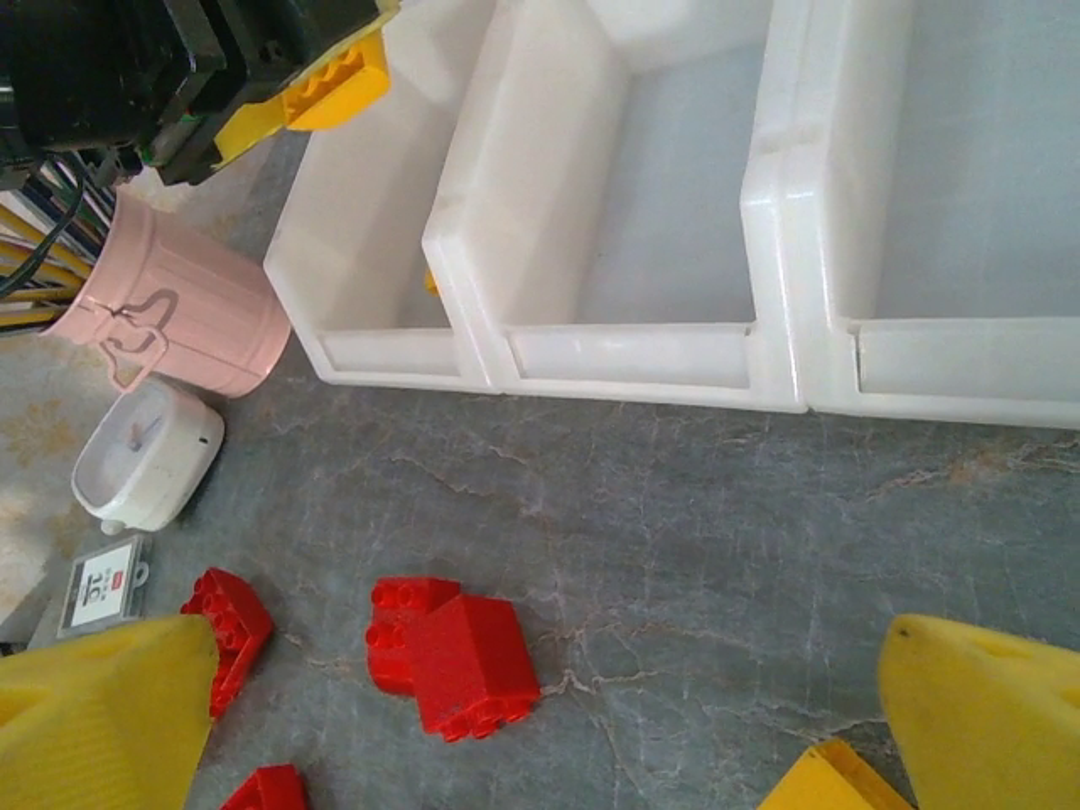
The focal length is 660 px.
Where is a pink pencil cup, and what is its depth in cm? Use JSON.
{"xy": [174, 304], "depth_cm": 37.2}
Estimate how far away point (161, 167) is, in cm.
22.7
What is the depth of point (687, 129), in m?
0.288
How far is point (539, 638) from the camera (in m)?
0.253
